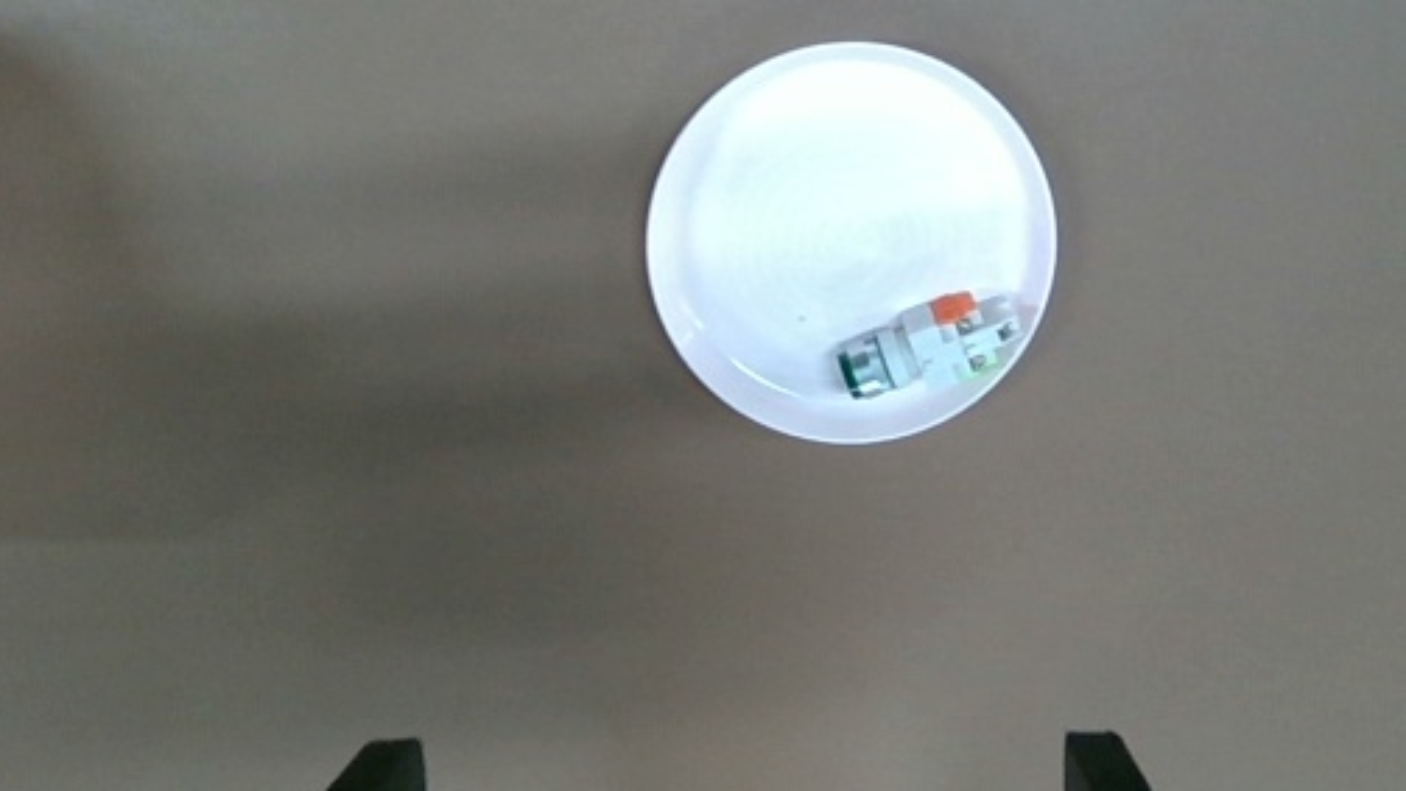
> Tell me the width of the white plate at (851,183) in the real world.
7.3 in.
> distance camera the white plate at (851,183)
19.4 in.
